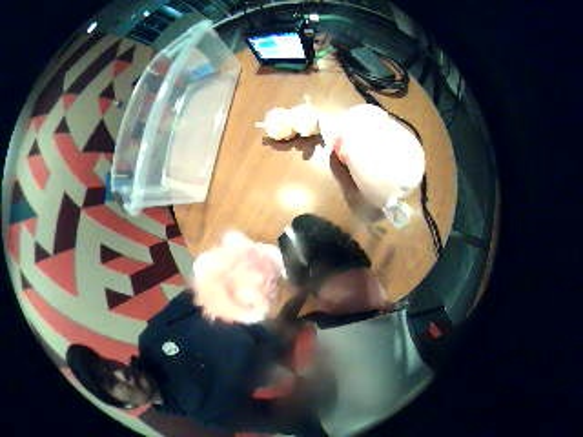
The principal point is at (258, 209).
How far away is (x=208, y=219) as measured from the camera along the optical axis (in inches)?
14.59

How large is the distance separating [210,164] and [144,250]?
1.678 m

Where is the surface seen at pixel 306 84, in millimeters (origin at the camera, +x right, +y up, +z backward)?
(104, 269, -231)

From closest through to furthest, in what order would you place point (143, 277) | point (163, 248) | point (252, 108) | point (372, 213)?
point (372, 213) < point (252, 108) < point (143, 277) < point (163, 248)

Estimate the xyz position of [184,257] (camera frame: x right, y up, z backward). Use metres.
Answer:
(-0.963, -0.638, -1.657)

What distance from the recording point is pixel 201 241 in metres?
0.389

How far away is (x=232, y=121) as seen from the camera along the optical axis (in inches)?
12.68

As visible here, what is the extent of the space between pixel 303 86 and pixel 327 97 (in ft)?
0.198

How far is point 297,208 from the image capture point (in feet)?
0.882

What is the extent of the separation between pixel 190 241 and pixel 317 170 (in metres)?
0.404

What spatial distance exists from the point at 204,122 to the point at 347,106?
300 mm

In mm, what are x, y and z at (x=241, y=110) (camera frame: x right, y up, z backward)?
(-44, 249, -308)

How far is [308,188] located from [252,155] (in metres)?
0.143

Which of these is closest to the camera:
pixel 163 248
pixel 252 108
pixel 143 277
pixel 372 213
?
pixel 372 213

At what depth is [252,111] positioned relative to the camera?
295 millimetres

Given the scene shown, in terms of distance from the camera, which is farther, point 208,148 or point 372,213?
point 208,148

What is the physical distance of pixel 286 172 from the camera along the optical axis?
0.272 metres

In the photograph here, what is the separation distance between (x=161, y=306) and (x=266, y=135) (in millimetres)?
1504

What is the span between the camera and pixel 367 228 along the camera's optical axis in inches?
8.54

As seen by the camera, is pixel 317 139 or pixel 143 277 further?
pixel 143 277

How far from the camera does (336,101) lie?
0.210 meters

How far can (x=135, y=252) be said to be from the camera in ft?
4.014
